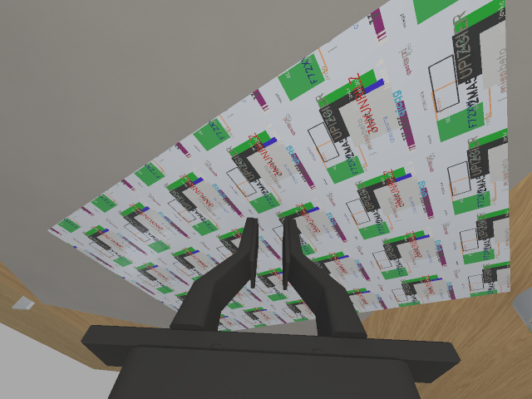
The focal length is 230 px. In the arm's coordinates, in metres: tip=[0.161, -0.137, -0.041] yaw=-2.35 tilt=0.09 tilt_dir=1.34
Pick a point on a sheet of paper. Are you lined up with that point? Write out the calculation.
Sheet of paper: pixel (338, 164)
Where the gripper would land: (273, 215)
Offset right in the image ≈ 0.033 m
Offset up in the image ≈ 0.041 m
Image right, in the arm's axes = (cos(yaw), sin(yaw)) = (cos(-2.35), sin(-2.35)) = (-0.703, -0.711)
Image up, in the arm's axes = (-sin(yaw), cos(yaw)) = (0.711, -0.703)
Move = offset right × image right + offset up × image up = 0.033 × (-0.703, -0.711) + 0.041 × (0.711, -0.703) = (0.006, -0.052) m
New position = tip + move = (0.161, -0.137) + (0.006, -0.052) = (0.167, -0.189) m
Length of the move = √(0.006² + (-0.052)²) = 0.052 m
Lined up (within 0.02 m)? 0.052 ≥ 0.02, so no
